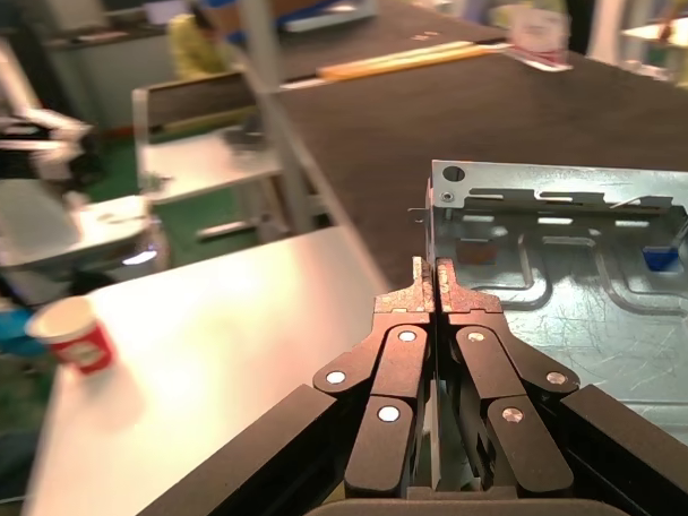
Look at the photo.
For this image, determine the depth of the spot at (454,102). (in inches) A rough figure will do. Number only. 38
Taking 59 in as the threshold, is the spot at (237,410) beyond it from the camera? Nope.
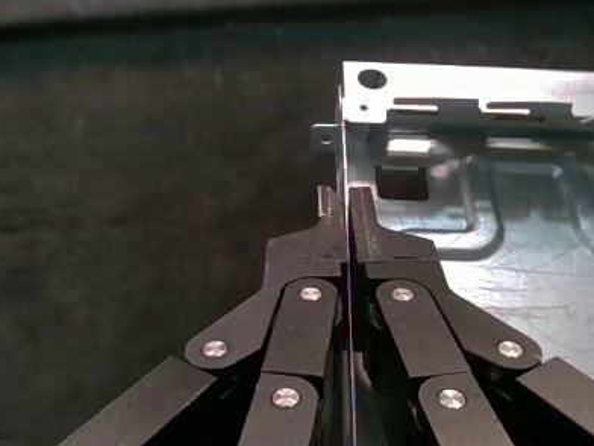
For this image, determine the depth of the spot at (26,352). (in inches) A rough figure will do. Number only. 8
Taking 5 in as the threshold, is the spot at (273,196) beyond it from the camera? Yep.
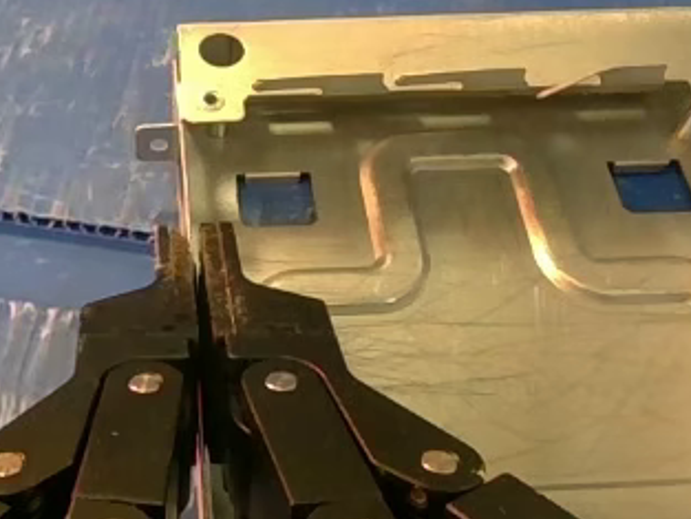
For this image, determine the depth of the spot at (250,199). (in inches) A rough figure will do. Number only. 7
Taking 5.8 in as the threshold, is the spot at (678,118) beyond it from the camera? Yep.
